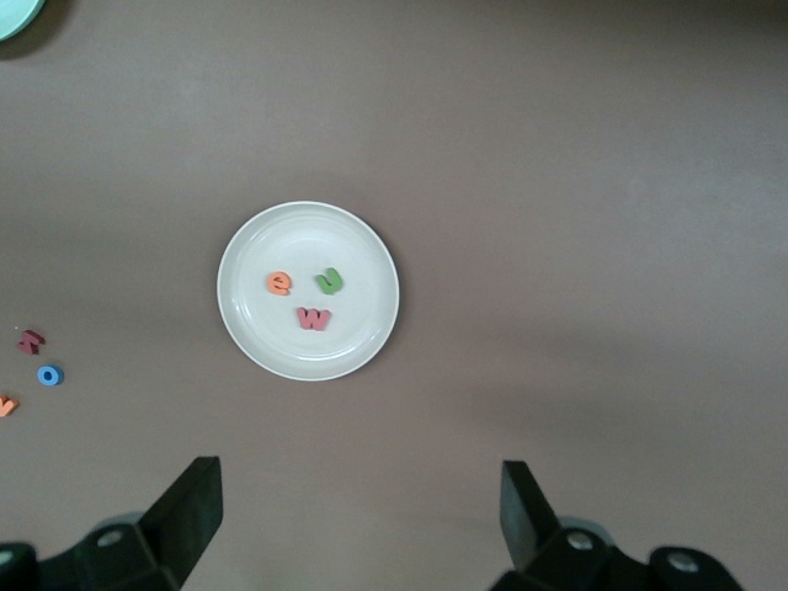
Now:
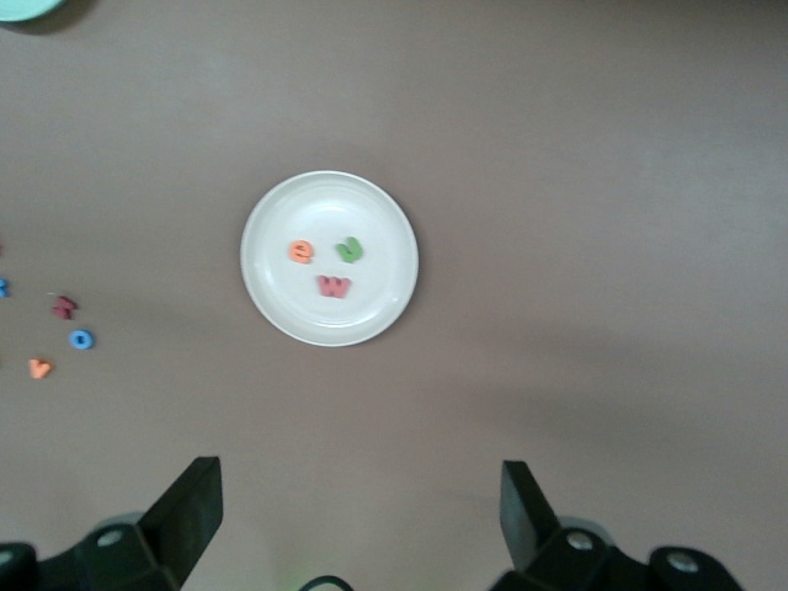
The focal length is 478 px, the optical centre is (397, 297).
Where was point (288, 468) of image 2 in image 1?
[269, 505]
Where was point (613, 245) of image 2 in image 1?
[599, 274]
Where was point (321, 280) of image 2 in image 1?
[301, 312]
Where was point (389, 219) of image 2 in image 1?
[370, 250]
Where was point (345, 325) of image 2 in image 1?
[326, 358]
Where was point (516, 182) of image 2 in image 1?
[500, 211]
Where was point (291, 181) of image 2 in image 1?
[267, 212]
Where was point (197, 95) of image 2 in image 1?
[169, 123]
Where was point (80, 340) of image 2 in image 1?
[48, 376]
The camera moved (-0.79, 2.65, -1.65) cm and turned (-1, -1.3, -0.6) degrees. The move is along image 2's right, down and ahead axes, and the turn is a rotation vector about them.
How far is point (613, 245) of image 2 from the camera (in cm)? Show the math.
Same point in image 1: (599, 274)
Lens distortion: small
Without the rotation = (599, 274) rotated by (1, 1.3, 0.6) degrees = (612, 268)
Disparity in y = 268 - 245 = 23 px
Pixels from centre = 268 - 297 = -29 px
Depth = (focal length × move down - pixels from centre × move ahead) / disparity = (478 × 2.65 - (-29) × (-1.65)) / 23 = (1266.7 - 47.85) / 23 = 1218.85 / 23 = 53.0 cm
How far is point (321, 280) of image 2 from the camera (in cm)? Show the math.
Same point in image 1: (301, 312)
Lens distortion: small
Without the rotation = (301, 312) rotated by (1, 1.3, 0.6) degrees = (312, 303)
Disparity in y = 303 - 280 = 23 px
Pixels from centre = 303 - 297 = 6 px
Depth = (focal length × move down - pixels from centre × move ahead) / disparity = (478 × 2.65 - 6 × (-1.65)) / 23 = (1266.7 - (-9.9)) / 23 = 1276.6 / 23 = 55.5 cm
